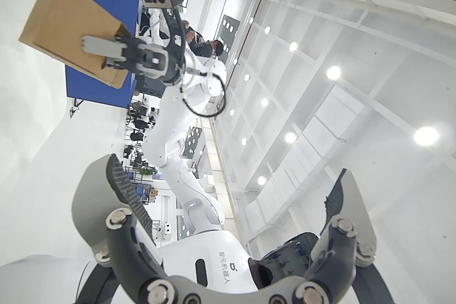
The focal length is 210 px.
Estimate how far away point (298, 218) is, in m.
5.841
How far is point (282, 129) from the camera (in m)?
6.202
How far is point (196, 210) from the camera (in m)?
0.684
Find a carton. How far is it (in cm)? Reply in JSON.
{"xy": [63, 23], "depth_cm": 22.3}
